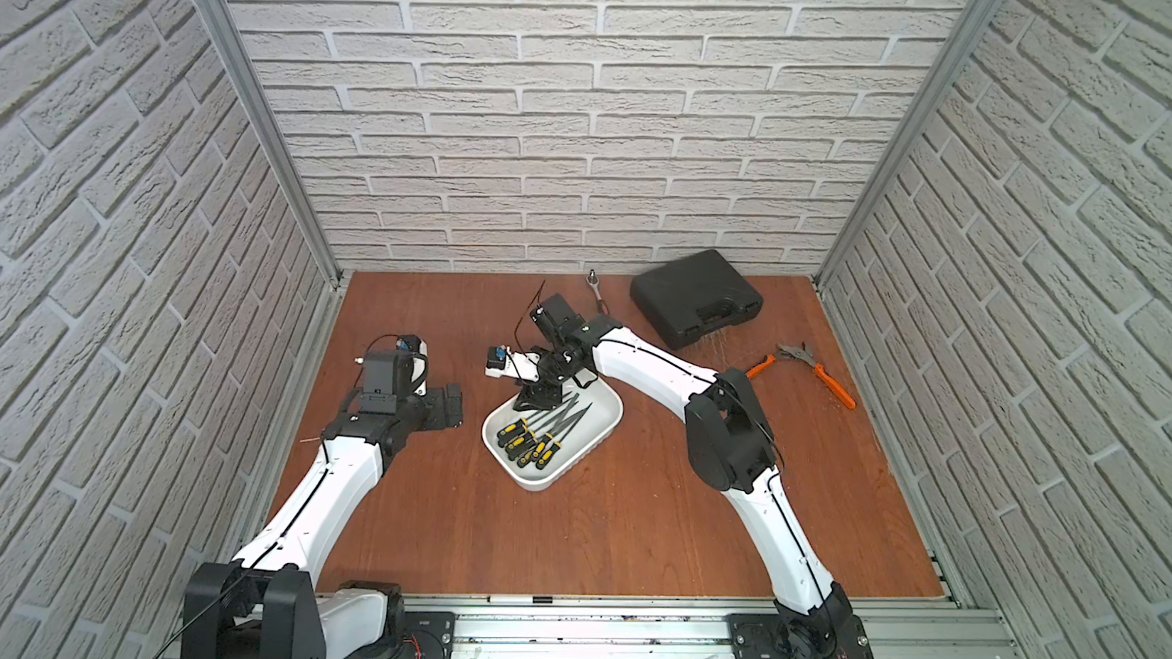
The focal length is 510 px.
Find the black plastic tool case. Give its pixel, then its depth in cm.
(685, 301), 113.9 cm
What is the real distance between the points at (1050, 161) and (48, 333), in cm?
124.3
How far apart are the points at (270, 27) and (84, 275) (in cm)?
50.3
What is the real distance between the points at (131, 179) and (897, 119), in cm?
123.9
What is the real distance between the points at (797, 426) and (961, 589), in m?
0.347
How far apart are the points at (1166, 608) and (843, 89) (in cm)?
83.0
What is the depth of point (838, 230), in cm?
116.2
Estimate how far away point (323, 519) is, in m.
0.482
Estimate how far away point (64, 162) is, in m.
0.567
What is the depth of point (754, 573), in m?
0.822
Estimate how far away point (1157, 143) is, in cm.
56.9
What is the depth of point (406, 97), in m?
0.936
